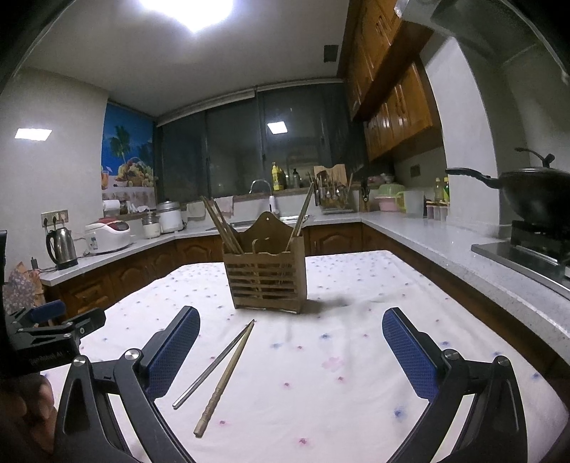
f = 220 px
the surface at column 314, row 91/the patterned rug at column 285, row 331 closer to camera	not in frame
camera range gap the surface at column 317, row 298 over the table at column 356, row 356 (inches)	7.3
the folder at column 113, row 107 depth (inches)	not in frame
